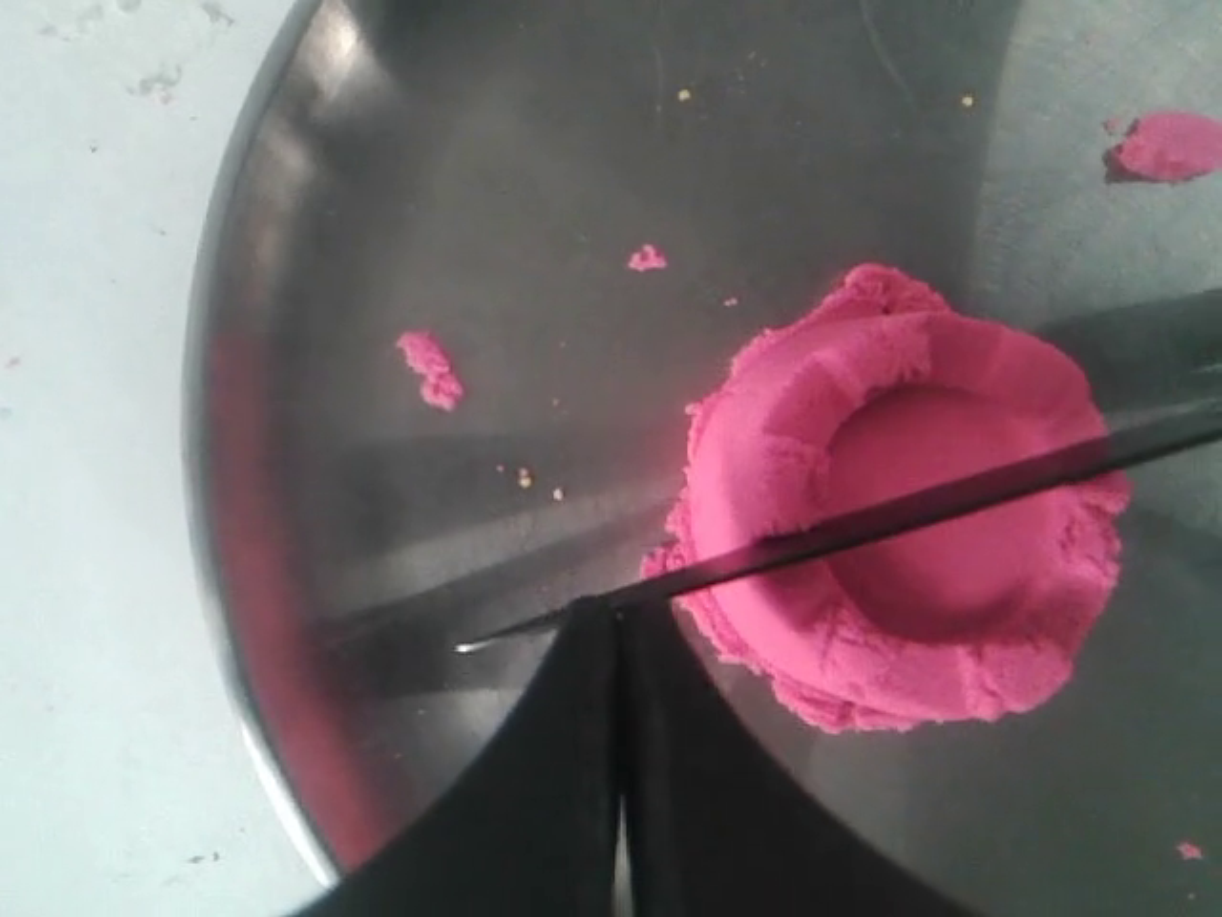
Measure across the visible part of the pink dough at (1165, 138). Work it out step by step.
Physical size ≈ 1.3 cm
Edges: (1165, 111), (1165, 180)
Size in pixels = 180 - 111 = 69 px
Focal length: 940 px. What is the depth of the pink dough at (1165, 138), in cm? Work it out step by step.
Distance from the camera = focal length · physical size / size in pixels = 940 · 1.3 / 69 = 17.7 cm
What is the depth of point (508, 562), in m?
0.164
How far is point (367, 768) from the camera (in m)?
0.151
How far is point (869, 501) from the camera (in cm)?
14.5
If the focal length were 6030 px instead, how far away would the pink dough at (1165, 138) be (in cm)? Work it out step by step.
Distance from the camera = focal length · physical size / size in pixels = 6030 · 1.3 / 69 = 113.6 cm
